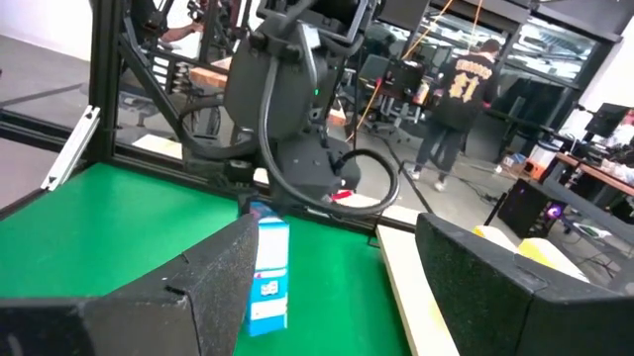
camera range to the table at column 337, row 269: 0.5 m
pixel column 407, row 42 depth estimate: 3.6 m
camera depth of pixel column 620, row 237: 2.5 m
